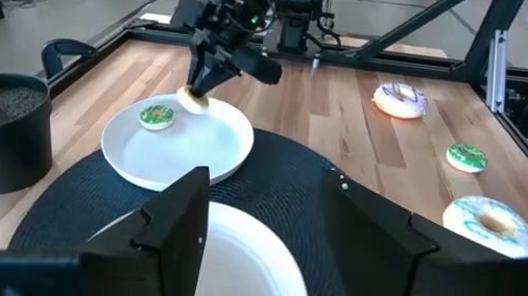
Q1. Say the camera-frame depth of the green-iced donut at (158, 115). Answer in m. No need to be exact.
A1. 0.48

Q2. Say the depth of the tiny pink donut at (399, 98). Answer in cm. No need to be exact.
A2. 56

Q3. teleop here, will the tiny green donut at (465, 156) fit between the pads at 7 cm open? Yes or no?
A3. Yes

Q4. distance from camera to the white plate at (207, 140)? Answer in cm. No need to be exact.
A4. 47

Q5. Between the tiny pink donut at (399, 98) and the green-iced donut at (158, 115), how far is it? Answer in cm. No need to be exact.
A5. 39

